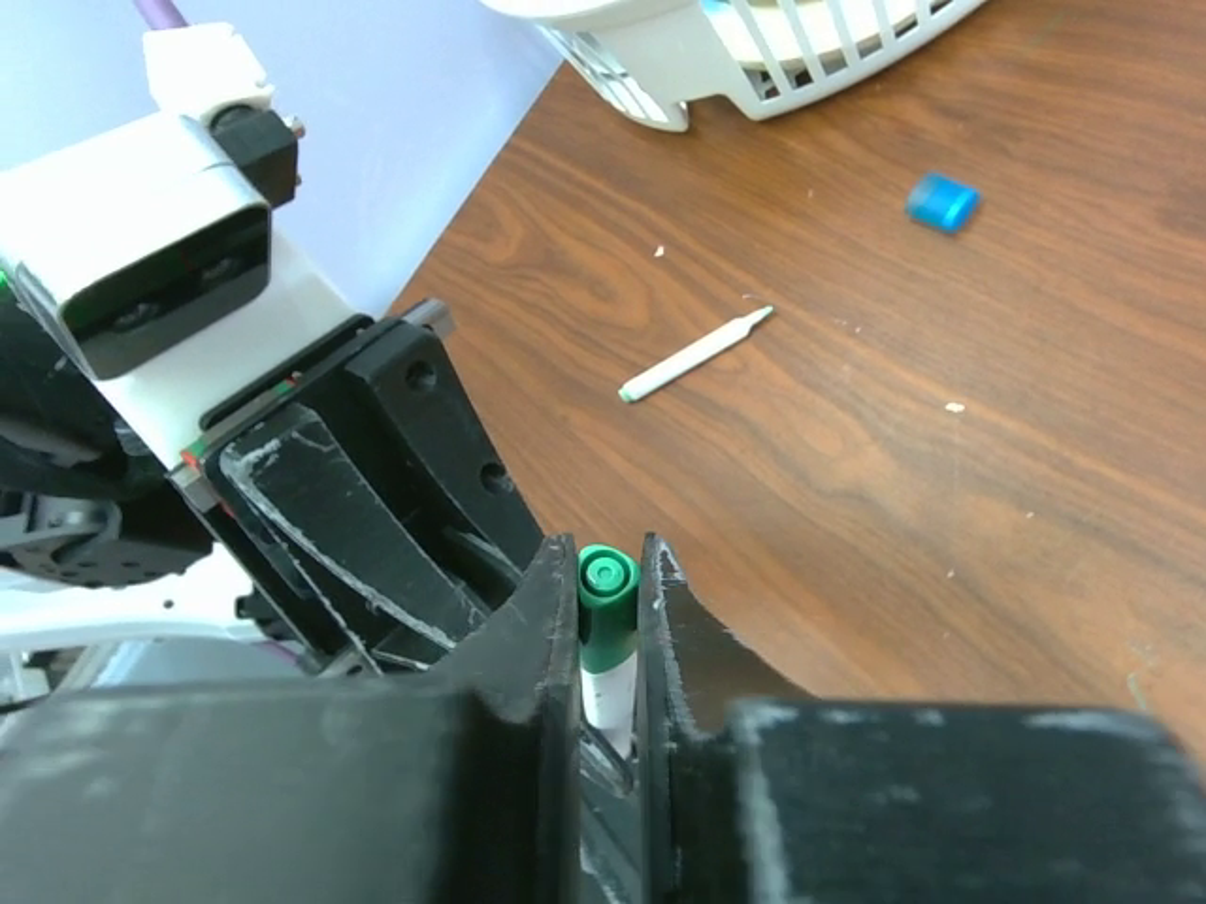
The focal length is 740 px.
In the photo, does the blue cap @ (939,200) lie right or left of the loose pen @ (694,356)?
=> right
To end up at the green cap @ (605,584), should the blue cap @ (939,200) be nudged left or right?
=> left
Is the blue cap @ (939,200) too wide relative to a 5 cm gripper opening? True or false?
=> False.
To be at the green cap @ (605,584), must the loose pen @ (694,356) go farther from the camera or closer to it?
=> closer
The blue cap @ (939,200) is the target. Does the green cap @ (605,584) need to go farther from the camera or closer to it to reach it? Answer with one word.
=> farther
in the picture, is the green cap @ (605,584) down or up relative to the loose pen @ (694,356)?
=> down
